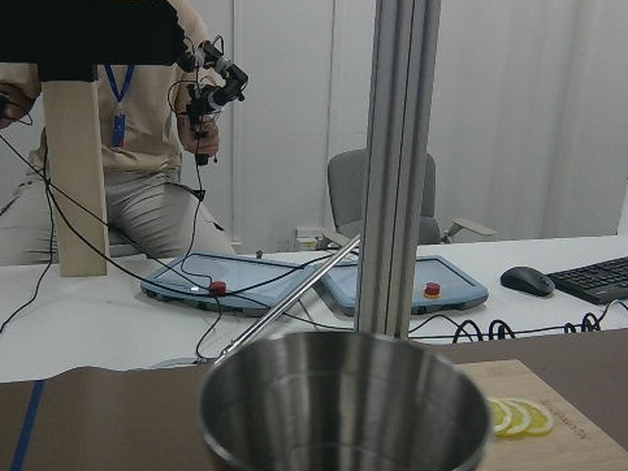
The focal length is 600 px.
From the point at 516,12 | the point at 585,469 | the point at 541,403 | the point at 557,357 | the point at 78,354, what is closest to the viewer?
the point at 585,469

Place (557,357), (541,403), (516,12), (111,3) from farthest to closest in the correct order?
(516,12), (111,3), (557,357), (541,403)

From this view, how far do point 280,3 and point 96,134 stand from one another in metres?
1.555

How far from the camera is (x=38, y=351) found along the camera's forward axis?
92.8 centimetres

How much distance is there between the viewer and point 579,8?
2.493 metres

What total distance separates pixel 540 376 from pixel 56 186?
0.935 m

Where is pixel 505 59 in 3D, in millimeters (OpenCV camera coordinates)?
(873, -807, 2854)

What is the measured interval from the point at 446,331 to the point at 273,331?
0.298 m

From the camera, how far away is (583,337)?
0.826 metres

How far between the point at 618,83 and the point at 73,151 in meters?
2.044

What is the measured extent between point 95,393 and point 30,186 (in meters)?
1.094

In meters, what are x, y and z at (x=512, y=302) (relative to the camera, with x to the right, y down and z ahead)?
(0.389, 0.132, 1.209)

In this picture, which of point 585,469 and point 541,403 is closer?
point 585,469

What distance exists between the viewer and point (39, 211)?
4.833ft

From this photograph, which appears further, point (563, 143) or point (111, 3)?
point (563, 143)

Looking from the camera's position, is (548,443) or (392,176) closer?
(548,443)

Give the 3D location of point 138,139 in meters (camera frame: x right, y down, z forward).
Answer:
(-0.479, -0.261, 1.632)

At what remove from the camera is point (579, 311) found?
1.183m

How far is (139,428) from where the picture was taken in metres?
0.579

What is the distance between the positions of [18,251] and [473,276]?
1044mm

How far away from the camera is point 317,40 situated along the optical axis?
2586 millimetres

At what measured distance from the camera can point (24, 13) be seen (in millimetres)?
1071

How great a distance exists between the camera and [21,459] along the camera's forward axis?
20.64 inches
